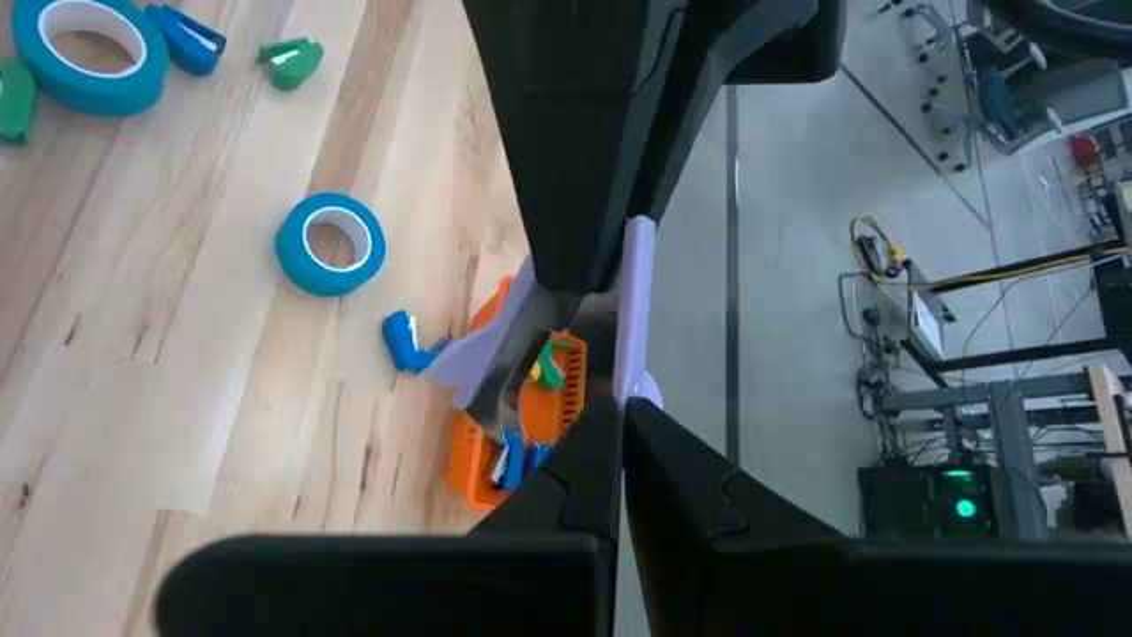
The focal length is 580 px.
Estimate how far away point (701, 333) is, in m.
2.02
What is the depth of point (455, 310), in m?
0.42
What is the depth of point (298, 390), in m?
0.34
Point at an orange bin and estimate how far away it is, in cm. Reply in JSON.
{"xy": [549, 407], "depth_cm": 45.6}
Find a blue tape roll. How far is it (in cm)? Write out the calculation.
Location: (331, 209)
Opposite edges: (285, 273), (372, 215)
Apparent size = sqrt((372 - 285)**2 + (273 - 215)**2) = 105 px
True size ~ 6.4 cm
Depth = focal length * true size / apparent size = 580 * 6.4 / 105 = 35.4 cm
